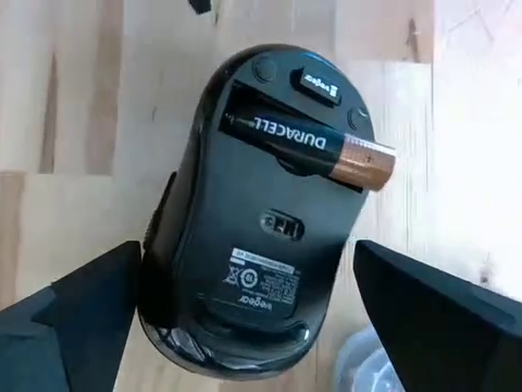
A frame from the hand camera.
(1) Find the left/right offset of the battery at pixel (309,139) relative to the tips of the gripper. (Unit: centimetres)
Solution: Right: 1.3 centimetres.
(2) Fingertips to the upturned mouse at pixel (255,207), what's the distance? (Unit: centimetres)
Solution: 2.3 centimetres.
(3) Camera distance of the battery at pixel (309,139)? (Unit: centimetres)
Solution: 9.5 centimetres.
